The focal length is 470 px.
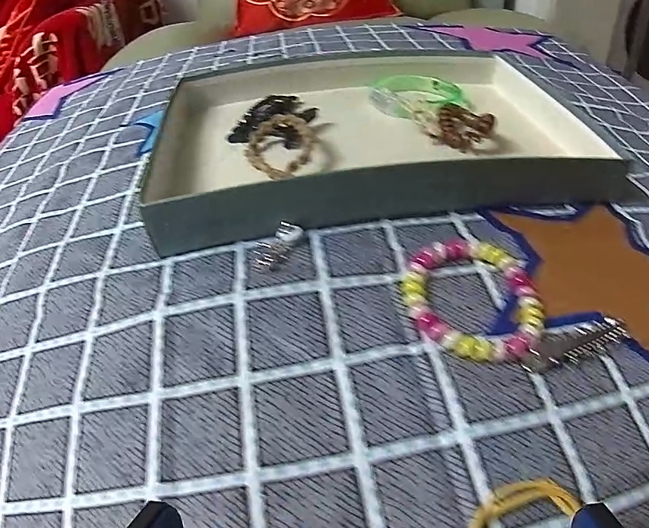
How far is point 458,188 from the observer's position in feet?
0.826

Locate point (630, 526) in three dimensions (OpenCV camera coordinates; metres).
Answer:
(0.112, 0.090, 0.124)

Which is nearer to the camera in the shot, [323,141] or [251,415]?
[251,415]

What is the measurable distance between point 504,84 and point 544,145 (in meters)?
0.110

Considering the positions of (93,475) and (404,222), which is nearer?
(93,475)

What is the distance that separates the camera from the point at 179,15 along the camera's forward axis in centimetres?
160.7

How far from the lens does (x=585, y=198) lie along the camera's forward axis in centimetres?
26.9

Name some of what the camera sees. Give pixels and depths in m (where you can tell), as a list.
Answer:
- silver star hair clip (577,343): 0.185 m
- grey tray (371,208): 0.252 m
- pink-yellow bead bracelet (474,299)
- silver charm (279,247): 0.243 m

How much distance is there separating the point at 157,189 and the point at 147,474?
6.50 inches

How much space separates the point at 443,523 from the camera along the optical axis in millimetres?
136

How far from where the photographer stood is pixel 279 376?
187 millimetres

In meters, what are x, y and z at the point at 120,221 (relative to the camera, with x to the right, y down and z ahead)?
(-0.131, -0.033, 0.284)

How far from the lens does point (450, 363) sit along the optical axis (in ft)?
0.607

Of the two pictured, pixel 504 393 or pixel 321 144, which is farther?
pixel 321 144

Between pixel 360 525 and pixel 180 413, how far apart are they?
8.5cm

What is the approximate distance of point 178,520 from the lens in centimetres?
9.8

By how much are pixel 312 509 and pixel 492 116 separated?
27.4 centimetres

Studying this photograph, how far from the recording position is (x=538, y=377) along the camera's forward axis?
0.580 feet
